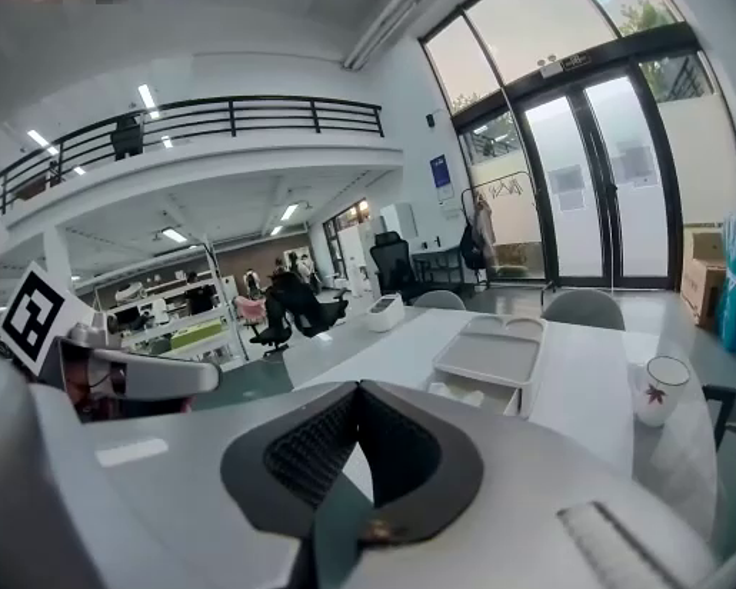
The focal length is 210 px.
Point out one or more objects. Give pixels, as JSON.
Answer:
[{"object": "cup", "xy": [663, 386]}]

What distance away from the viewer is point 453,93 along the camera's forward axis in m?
2.299

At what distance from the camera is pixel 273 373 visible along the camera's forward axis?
2.225 m

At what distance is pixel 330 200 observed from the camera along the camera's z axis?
498.9cm

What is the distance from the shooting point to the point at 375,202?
14.180ft

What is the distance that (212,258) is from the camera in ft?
7.104

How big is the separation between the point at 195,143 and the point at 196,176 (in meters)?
0.401

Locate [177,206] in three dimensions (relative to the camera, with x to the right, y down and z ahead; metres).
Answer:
(-3.163, -1.402, 2.679)

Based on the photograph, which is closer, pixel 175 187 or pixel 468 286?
pixel 175 187

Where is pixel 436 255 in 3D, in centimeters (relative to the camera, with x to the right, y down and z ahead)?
(108.0, -60.8, 326.6)

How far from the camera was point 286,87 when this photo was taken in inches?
92.98

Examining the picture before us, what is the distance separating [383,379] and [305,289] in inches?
59.47

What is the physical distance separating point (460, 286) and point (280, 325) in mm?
2619

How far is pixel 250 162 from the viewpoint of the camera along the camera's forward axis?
213.0 cm

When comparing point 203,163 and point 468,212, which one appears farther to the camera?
point 468,212

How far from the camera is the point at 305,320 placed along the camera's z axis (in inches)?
79.97

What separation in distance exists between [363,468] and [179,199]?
4065mm
